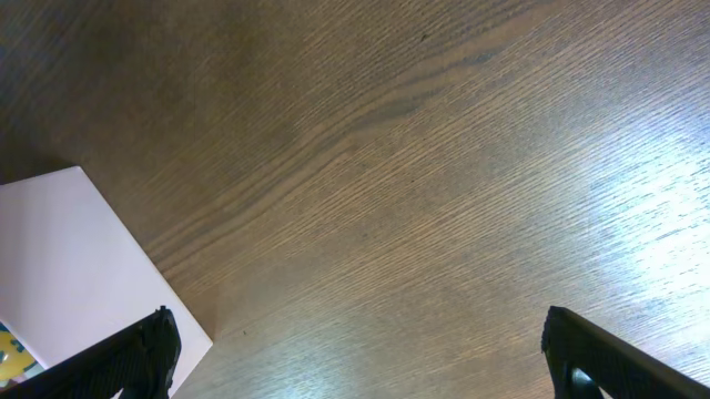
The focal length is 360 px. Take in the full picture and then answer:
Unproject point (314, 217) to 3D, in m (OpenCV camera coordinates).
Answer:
(-0.027, 0.014, 0.261)

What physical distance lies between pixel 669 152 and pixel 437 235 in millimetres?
141

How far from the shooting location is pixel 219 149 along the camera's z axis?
0.848ft

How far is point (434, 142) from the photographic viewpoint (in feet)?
0.748

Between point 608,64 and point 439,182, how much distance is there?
112mm

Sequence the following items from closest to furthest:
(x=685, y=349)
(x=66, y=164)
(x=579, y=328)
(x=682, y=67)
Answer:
(x=579, y=328) → (x=682, y=67) → (x=685, y=349) → (x=66, y=164)

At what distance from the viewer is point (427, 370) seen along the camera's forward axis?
286 millimetres

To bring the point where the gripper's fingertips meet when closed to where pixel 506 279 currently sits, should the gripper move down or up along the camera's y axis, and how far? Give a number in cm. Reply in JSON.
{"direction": "down", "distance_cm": 2.2}

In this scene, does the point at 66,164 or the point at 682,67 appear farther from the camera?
the point at 66,164

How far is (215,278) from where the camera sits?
11.67 inches

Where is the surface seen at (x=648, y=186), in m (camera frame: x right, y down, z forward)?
(0.177, -0.007, 0.213)

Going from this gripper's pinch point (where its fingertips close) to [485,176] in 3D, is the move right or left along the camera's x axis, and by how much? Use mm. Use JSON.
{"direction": "right", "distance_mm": 85}

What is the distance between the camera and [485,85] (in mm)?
212

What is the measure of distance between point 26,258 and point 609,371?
300 millimetres

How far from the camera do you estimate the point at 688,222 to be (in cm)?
21.5

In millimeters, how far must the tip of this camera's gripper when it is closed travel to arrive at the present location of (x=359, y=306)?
190

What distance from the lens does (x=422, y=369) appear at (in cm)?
28.6

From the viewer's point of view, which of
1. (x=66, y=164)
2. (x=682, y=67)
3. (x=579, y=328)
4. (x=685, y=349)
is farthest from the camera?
(x=66, y=164)

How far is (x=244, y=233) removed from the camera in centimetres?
27.7

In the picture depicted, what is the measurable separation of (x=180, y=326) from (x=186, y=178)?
12.7 cm

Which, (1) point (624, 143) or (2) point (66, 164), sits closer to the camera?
(1) point (624, 143)

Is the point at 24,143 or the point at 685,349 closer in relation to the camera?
the point at 685,349

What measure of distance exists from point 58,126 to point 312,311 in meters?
0.248

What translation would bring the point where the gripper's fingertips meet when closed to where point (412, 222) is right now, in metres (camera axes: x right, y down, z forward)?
(0.042, -0.018, 0.153)

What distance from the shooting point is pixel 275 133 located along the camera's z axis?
24.7 centimetres

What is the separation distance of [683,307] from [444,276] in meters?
0.152

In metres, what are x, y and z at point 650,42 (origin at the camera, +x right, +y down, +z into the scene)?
(0.159, -0.083, 0.190)
